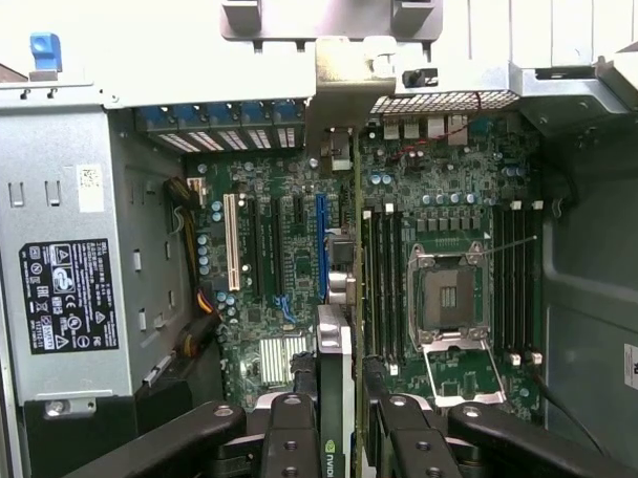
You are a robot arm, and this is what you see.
The spot at pixel (x=257, y=210) is farther from the camera than the spot at pixel (x=218, y=129) by 99 mm.
In camera coordinates, the spot at pixel (x=546, y=268) has a depth of 390 mm.
In this image, the depth of the spot at pixel (x=519, y=238) is roughly 387 mm.
Measured from the camera, the spot at pixel (x=42, y=243) is 227 mm away.
The camera depth at the spot at pixel (x=637, y=346) is 287 mm.
In camera coordinates, the spot at pixel (x=489, y=441) has a depth of 96 mm.
